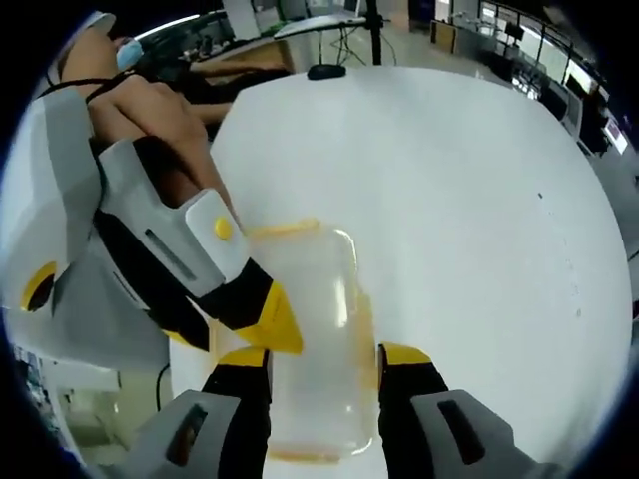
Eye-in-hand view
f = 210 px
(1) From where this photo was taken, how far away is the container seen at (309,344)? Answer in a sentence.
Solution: The distance between the lens and the container seen at (309,344) is 0.186m.
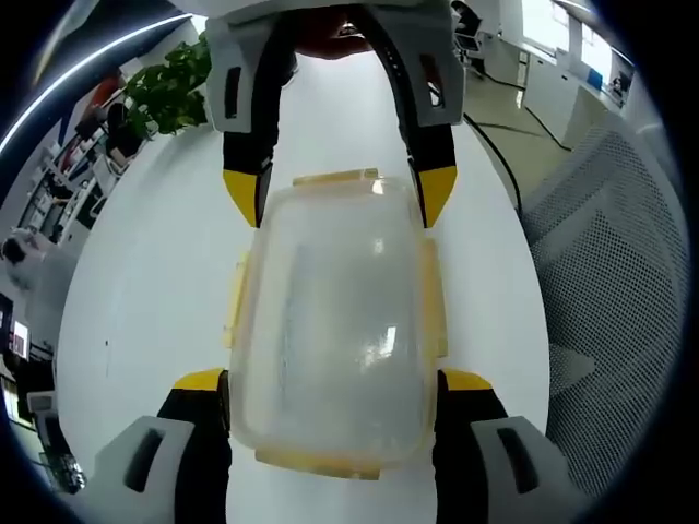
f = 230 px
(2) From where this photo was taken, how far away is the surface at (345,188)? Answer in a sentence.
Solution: The distance between the lens and the surface at (345,188) is 0.204m.
